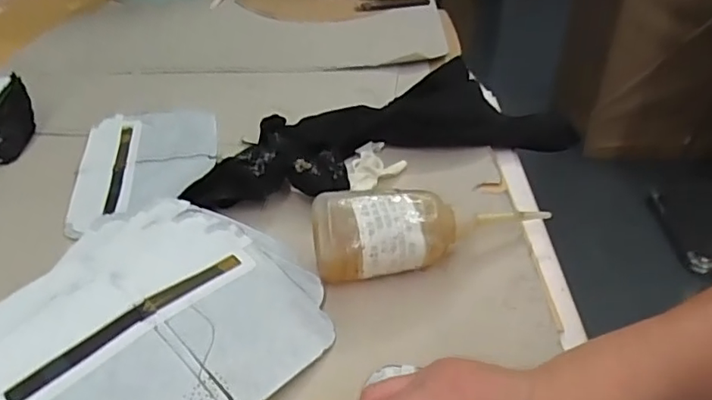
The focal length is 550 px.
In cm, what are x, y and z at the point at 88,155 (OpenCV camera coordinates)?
(-26.3, -4.4, 53.6)

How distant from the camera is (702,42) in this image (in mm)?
1870

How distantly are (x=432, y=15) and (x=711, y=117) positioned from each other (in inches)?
56.72

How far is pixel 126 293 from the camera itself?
0.348 meters

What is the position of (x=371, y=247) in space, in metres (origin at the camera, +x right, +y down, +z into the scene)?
(0.011, 0.033, 0.375)

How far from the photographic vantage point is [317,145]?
513 millimetres

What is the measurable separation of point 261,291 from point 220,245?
0.049 metres

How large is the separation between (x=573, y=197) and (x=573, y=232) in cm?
12.7

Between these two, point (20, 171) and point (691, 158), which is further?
point (691, 158)

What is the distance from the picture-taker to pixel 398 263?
0.388 m

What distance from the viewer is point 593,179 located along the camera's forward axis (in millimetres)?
1890

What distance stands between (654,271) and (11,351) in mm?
1831

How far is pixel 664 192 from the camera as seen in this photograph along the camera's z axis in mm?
1785

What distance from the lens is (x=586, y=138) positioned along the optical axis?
6.322 feet

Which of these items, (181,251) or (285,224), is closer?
(181,251)

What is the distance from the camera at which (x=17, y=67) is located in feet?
2.205

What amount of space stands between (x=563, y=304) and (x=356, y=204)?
0.166 metres

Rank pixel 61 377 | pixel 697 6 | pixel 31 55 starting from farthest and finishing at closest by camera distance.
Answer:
pixel 697 6
pixel 31 55
pixel 61 377

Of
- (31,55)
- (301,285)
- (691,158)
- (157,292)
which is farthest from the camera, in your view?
(691,158)

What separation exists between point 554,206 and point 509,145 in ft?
4.810

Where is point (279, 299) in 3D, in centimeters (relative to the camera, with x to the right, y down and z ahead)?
(-5.2, 6.8, 37.4)

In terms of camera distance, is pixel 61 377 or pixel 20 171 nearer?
pixel 61 377

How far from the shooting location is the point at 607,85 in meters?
1.882
